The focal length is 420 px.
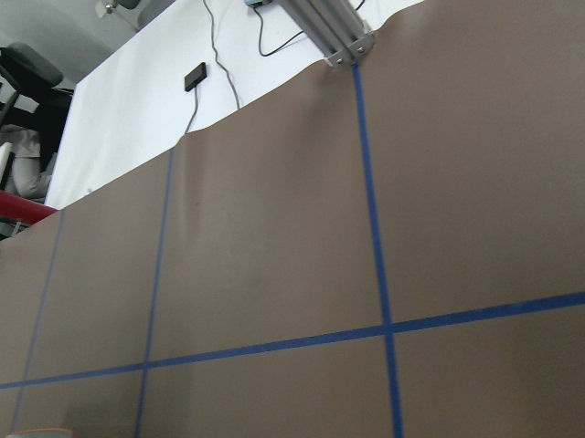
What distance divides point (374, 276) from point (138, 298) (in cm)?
44.1

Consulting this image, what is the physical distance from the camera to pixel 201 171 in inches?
28.68

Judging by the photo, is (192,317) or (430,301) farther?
(192,317)

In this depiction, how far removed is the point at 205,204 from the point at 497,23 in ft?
1.563

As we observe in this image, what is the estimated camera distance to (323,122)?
0.588 metres

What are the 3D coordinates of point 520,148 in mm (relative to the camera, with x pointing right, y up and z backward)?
(224, 68, -414)

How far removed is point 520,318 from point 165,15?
1323 mm

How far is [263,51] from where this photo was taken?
0.921 m

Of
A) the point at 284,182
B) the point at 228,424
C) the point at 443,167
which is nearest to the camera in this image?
the point at 443,167

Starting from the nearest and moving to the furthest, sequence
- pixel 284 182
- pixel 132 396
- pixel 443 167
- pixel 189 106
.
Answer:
pixel 443 167 → pixel 284 182 → pixel 132 396 → pixel 189 106

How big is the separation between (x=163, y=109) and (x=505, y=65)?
2.896ft

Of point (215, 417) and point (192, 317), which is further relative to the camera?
point (192, 317)

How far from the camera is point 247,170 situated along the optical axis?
0.655m

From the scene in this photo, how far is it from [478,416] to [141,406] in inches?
18.84

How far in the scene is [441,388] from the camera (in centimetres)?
38.7

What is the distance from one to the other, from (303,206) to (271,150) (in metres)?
0.122

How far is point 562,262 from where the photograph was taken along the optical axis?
36.2cm

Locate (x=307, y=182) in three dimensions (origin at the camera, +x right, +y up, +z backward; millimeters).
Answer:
(20, 48, -569)

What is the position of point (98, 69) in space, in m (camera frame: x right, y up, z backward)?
(-0.700, 0.533, -1.515)

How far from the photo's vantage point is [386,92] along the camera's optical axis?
1.763 feet

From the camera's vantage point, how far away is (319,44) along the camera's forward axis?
56.2 centimetres

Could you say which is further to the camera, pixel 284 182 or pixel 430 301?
pixel 284 182

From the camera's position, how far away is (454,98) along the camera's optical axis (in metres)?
0.476
